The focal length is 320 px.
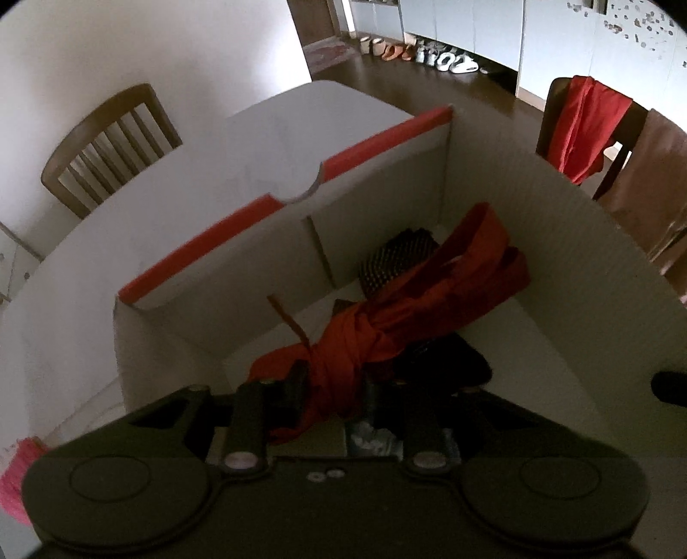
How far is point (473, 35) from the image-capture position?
1307mm

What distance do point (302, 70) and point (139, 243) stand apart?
41.35 inches

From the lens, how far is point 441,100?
58.42 inches

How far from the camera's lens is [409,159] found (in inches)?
6.34

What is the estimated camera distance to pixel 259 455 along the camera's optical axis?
6.1 centimetres

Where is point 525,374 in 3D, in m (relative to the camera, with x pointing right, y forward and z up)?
(0.119, 0.174, -0.052)

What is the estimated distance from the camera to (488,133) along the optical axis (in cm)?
14.0

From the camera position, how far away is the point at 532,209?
141 mm

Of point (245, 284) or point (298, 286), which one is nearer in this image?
point (245, 284)

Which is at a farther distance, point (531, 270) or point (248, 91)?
point (248, 91)

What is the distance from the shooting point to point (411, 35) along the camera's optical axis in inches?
67.82

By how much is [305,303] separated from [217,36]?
1040 mm

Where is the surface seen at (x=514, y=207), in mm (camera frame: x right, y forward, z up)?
(97, 153, 47)

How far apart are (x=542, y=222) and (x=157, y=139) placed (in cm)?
105.1

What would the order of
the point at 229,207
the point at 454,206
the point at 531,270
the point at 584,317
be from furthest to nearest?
the point at 229,207
the point at 454,206
the point at 531,270
the point at 584,317

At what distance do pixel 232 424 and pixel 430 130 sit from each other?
162 mm

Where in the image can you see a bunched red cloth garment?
(378, 327)

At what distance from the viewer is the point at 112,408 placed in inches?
8.60
